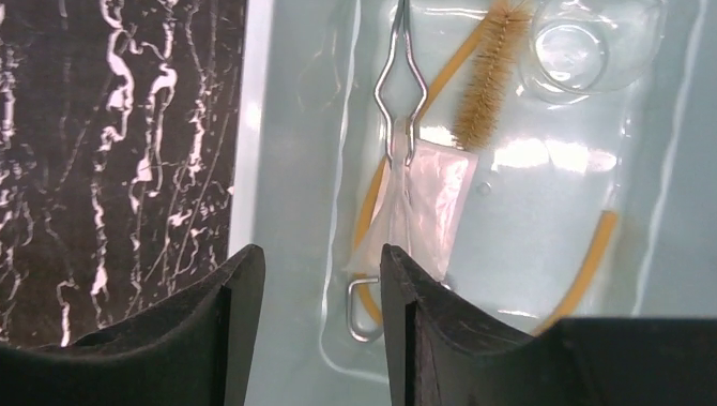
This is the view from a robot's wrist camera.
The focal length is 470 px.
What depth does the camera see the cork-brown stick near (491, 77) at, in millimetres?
288
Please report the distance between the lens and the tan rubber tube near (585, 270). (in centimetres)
29.9
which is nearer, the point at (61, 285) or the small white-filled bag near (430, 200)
small white-filled bag near (430, 200)
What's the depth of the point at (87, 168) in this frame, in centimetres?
38.5
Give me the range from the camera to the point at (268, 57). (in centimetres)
18.4
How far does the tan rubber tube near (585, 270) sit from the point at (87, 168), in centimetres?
39.2
